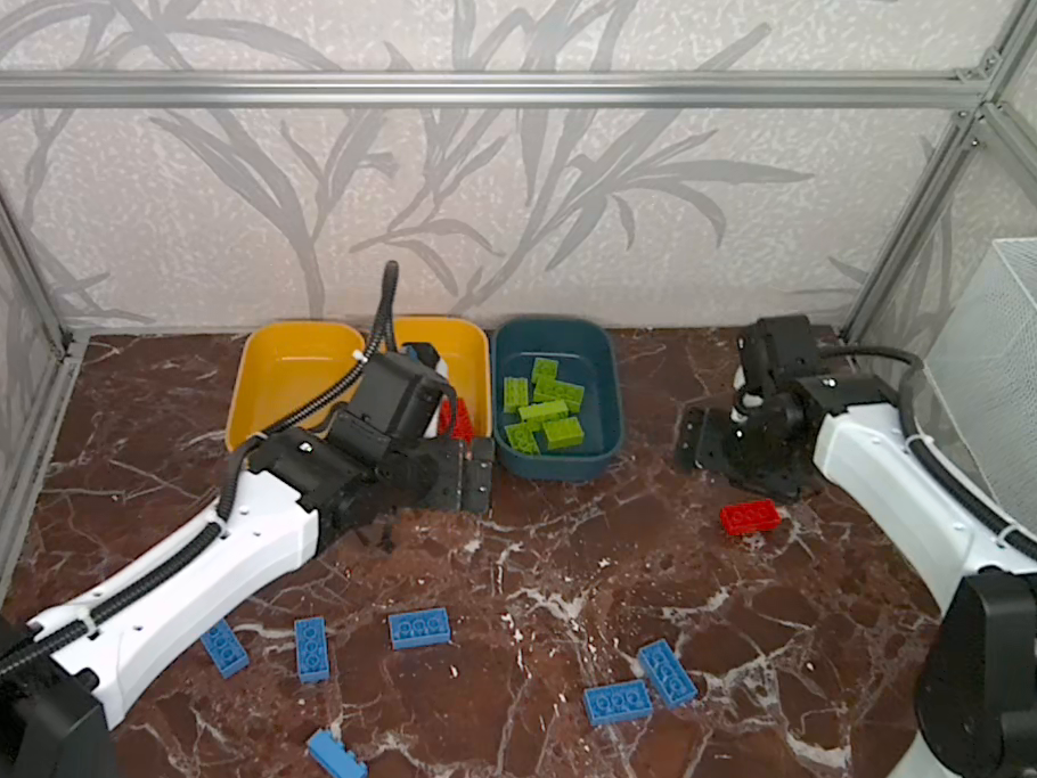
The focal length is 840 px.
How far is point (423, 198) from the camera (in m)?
1.105
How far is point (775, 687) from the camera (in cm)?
89.9
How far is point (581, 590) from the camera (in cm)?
97.1
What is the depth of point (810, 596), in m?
0.968
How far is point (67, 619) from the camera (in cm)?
46.5
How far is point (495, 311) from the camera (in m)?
1.250
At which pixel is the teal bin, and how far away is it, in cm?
(581, 464), 107.7 cm
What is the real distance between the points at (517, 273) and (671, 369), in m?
0.259
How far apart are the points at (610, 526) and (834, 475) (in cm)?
41.3
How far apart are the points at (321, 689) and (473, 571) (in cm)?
21.9
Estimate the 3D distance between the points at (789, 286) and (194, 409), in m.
0.868
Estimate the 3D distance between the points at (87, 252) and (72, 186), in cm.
10.8
